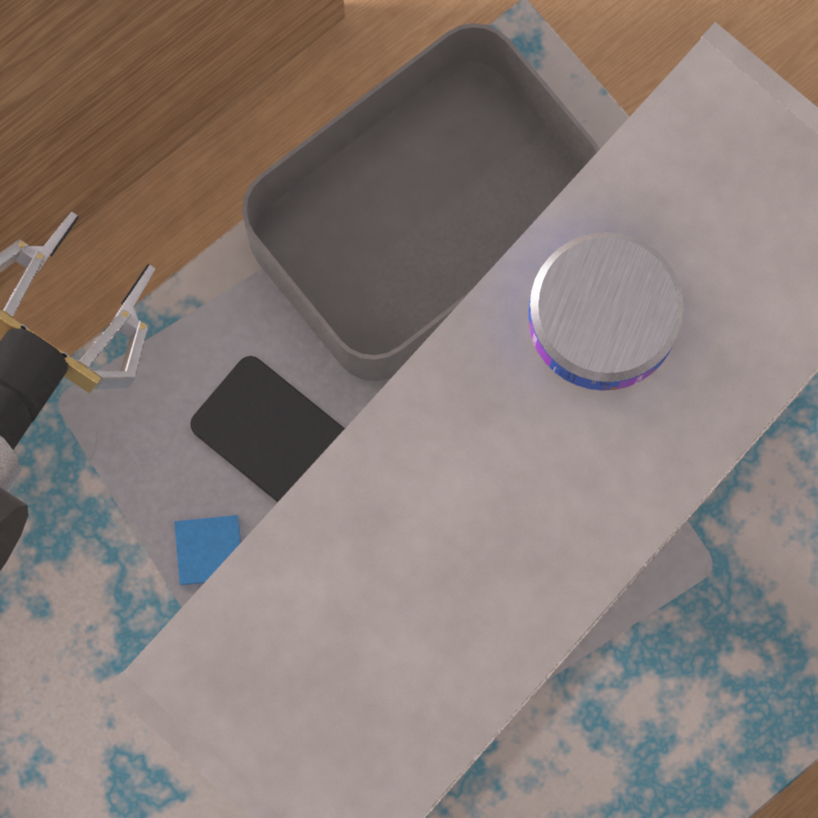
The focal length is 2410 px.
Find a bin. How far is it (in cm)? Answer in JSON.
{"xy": [413, 196], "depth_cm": 191.7}
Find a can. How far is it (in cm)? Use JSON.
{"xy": [605, 311], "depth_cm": 133.4}
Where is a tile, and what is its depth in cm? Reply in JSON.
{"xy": [204, 546], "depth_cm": 186.1}
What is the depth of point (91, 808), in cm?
183.4
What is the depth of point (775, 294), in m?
1.372
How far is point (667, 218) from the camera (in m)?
1.380
